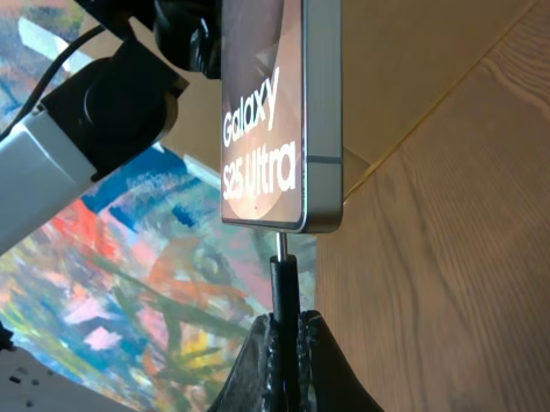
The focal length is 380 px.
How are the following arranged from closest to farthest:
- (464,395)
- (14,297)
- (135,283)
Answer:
(464,395) → (135,283) → (14,297)

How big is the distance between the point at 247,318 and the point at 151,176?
50.3 centimetres

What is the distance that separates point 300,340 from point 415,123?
0.694m

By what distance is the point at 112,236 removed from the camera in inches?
38.69

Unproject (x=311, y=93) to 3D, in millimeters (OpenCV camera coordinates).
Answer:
(7, -22, 73)

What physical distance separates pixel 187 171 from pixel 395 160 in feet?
1.448

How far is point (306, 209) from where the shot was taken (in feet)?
0.233

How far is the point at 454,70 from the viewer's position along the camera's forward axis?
0.638 m

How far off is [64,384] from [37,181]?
0.179m

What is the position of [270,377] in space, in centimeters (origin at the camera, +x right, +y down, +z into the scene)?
(-0.1, 3.1, 6.8)

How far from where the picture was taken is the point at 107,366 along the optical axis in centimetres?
134.0

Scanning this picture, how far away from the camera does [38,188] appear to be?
0.233m

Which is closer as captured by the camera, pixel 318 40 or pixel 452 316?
pixel 318 40

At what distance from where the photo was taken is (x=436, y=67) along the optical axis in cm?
63.9

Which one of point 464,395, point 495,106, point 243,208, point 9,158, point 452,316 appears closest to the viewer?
point 243,208

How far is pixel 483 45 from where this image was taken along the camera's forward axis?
0.611 meters

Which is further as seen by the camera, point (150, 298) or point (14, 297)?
point (14, 297)

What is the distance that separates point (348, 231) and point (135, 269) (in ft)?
2.070

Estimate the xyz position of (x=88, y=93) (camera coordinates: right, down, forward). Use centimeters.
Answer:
(-10.6, -6.5, 21.5)

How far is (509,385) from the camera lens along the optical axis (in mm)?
302

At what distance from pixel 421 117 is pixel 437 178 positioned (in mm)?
191

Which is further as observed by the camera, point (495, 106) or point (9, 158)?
point (495, 106)

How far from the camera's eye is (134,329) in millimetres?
1199
